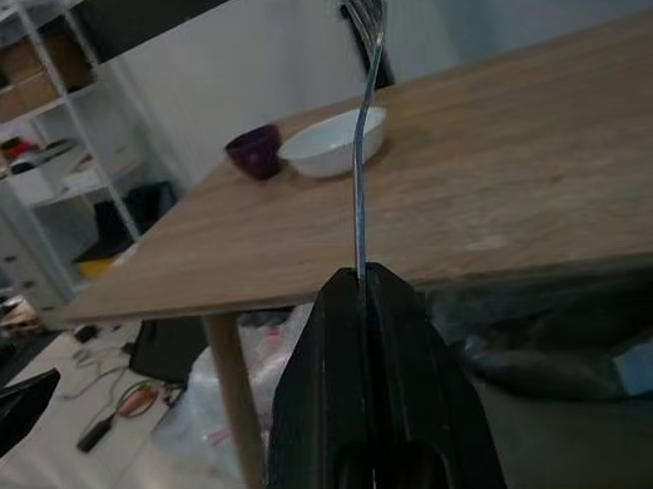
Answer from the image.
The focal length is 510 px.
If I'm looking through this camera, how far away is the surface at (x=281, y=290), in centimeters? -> ~45.6 centimeters.
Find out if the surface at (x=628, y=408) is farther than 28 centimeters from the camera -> Yes.
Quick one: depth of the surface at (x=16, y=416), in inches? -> ~9.1 inches.
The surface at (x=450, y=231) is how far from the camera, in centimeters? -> ~42.6 centimeters.
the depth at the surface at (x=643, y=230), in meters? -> ~0.339 meters.
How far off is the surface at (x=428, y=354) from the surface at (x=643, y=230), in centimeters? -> ~32.7 centimeters.
